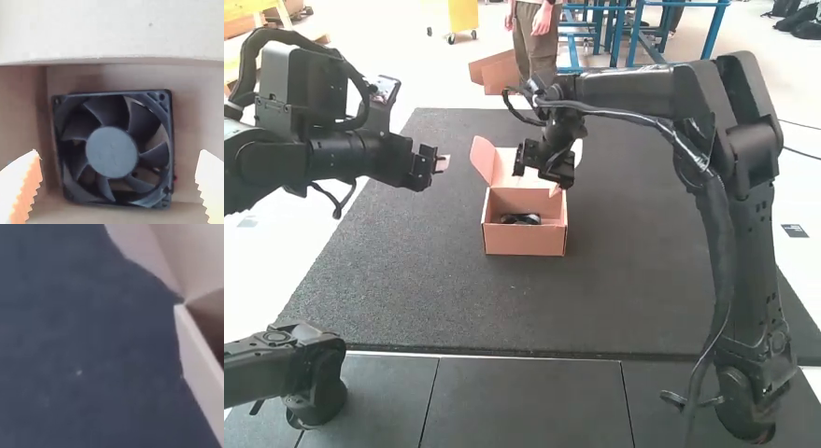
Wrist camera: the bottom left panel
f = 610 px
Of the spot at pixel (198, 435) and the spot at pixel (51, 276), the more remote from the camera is the spot at pixel (51, 276).
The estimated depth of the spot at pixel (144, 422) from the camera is 43 centimeters.
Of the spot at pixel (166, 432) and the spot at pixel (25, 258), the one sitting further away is the spot at pixel (25, 258).
